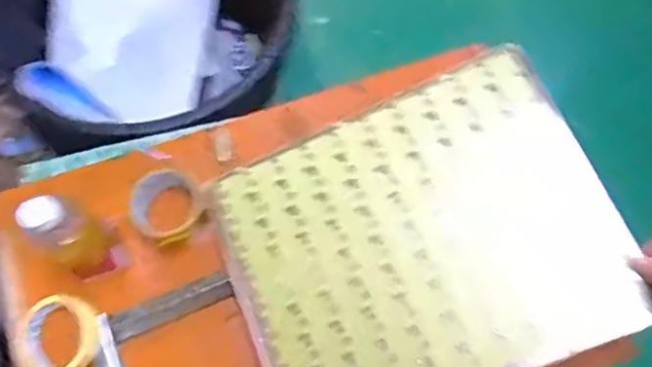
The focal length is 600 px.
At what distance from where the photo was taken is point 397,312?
64.2cm

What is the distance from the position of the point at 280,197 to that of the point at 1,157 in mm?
1011

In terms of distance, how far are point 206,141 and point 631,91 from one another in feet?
5.710

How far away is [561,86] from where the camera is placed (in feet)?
7.414

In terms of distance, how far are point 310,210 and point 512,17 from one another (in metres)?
1.757

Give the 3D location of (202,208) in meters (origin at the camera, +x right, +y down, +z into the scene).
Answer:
(-0.144, 0.030, 0.707)

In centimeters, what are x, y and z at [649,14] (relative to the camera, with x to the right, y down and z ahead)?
(100.6, -52.5, 184.9)

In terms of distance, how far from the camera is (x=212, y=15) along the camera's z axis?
114.8cm

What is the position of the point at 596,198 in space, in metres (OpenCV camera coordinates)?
(0.293, 0.016, 0.643)

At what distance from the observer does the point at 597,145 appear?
2.229 m

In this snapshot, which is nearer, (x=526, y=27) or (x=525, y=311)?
(x=525, y=311)

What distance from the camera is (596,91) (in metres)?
2.150

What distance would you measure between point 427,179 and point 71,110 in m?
0.592

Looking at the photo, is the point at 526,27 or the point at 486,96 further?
the point at 526,27

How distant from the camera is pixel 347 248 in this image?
0.674 metres

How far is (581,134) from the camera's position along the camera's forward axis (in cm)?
224.7

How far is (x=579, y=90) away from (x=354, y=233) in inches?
71.58

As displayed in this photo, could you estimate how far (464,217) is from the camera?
0.662 meters

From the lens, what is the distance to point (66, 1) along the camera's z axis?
3.566 ft

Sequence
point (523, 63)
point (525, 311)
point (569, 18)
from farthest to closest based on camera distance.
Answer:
1. point (569, 18)
2. point (523, 63)
3. point (525, 311)

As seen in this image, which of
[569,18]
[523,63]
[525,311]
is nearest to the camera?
[525,311]

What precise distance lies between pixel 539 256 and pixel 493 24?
1.803 metres

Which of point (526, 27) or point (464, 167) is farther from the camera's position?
point (526, 27)
